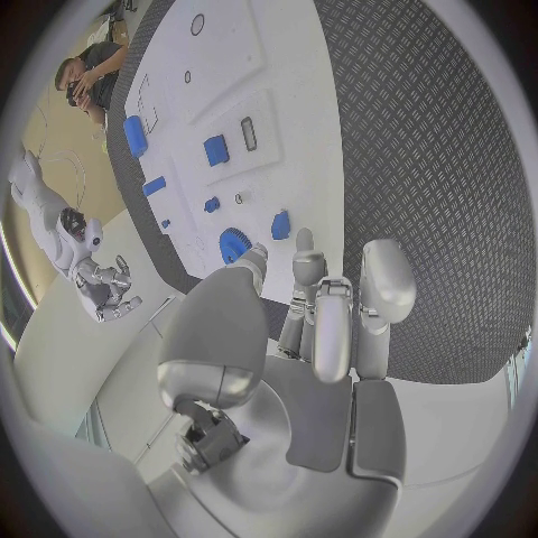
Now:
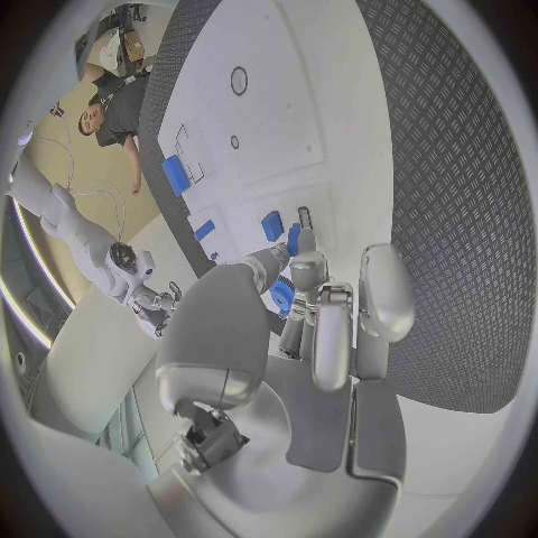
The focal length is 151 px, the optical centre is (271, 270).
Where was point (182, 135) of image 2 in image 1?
[144, 85]
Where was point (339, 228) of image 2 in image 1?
[283, 134]
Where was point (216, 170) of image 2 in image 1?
[171, 116]
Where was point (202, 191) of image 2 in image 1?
[156, 144]
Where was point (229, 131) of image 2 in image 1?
[184, 69]
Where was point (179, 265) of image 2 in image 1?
[143, 264]
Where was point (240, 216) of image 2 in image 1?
[189, 161]
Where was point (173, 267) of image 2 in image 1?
[136, 266]
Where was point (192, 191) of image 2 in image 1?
[149, 151]
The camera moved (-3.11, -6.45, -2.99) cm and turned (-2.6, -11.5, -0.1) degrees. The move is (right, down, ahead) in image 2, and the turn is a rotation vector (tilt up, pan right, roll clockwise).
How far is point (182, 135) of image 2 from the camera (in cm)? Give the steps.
Same point in image 1: (144, 85)
Lens distortion: too large to triangulate
Depth: about 15.7 cm
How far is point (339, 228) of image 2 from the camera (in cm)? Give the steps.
Same point in image 1: (283, 134)
Lens distortion: too large to triangulate
Depth: about 12.8 cm
